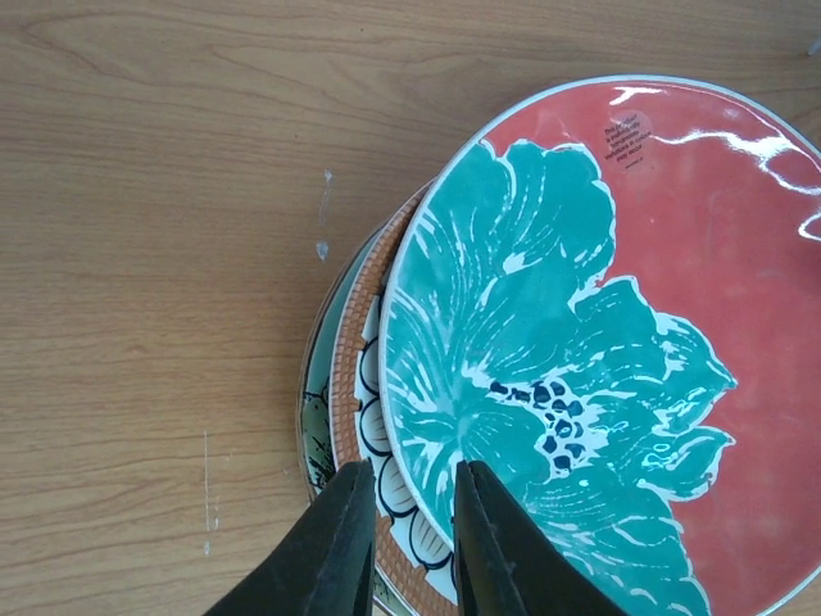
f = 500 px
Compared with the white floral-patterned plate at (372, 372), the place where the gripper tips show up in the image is lower.
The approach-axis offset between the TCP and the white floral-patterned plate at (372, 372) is 0.08 m.
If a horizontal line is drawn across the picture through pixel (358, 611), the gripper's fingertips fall above it.
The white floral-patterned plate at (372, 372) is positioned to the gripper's left.
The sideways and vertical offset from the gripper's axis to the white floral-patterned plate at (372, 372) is 0.01 m to the left and 0.02 m down.
